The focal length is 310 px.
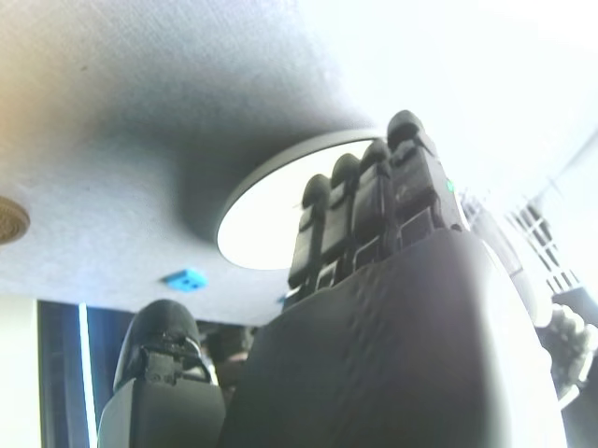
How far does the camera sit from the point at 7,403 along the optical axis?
14.84 inches

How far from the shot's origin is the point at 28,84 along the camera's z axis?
0.119 m

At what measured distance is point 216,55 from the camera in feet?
0.470

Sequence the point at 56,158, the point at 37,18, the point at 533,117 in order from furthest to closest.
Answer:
1. the point at 533,117
2. the point at 56,158
3. the point at 37,18

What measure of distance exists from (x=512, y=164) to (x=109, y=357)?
68.7 centimetres

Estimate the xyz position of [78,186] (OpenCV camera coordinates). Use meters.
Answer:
(-0.137, -0.030, 0.174)

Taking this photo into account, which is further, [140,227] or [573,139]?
[573,139]

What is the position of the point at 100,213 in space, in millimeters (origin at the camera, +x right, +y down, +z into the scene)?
(-143, -17, 200)

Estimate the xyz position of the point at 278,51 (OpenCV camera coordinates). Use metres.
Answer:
(-0.021, -0.094, 0.154)

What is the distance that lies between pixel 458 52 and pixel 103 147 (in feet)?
0.723

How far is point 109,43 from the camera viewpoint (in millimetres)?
120

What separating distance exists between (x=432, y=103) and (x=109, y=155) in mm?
215

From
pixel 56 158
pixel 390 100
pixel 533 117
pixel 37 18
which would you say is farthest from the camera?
pixel 533 117

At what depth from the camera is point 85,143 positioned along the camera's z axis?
152 mm

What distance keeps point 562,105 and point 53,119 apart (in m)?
0.408

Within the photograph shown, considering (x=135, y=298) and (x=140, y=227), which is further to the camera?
(x=135, y=298)

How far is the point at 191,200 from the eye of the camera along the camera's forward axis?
0.733 feet

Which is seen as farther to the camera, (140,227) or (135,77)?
(140,227)

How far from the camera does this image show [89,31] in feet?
0.371

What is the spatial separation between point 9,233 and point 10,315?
384 mm

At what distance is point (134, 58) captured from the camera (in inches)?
5.08

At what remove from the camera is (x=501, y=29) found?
19.8cm

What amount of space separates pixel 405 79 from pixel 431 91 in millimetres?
28
